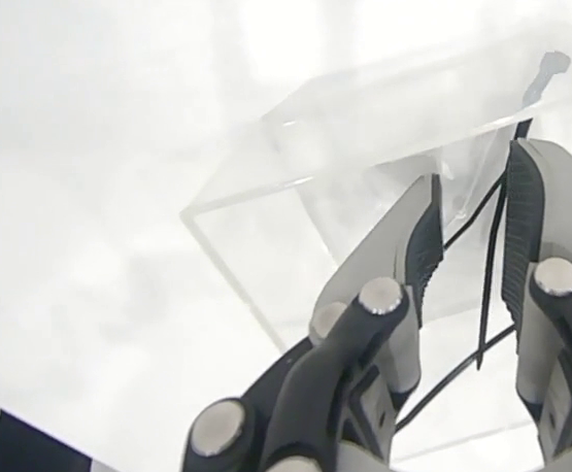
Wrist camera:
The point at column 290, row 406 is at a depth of 8 centimeters.
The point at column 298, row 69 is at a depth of 12 centimeters.
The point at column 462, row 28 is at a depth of 10 centimeters.
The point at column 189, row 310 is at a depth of 18 centimeters.
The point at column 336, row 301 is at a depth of 9 centimeters.
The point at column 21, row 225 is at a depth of 17 centimeters.
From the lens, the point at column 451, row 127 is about 12 centimeters away.
